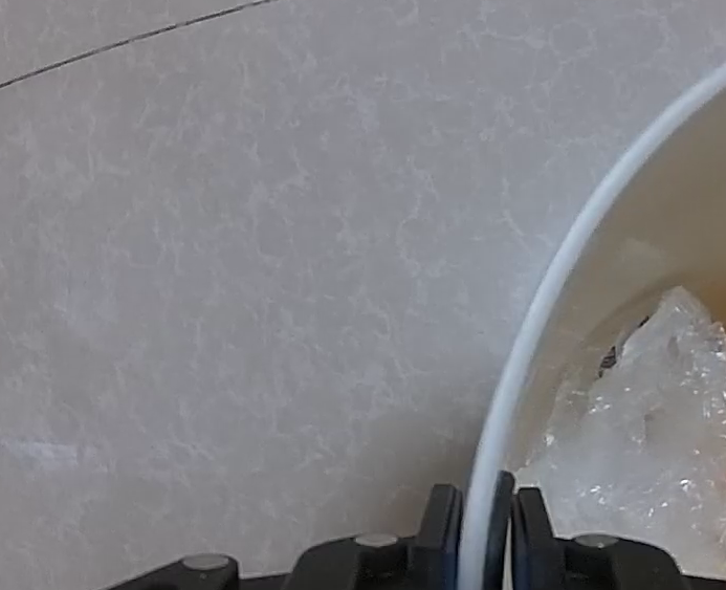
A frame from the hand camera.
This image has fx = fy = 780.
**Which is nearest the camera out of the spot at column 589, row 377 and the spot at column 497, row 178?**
The spot at column 589, row 377

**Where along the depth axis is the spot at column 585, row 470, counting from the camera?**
Approx. 25 cm

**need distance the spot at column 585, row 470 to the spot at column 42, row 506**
Approx. 30 cm

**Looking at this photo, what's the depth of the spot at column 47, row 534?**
Approx. 39 cm

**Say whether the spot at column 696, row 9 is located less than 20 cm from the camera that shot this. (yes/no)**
No

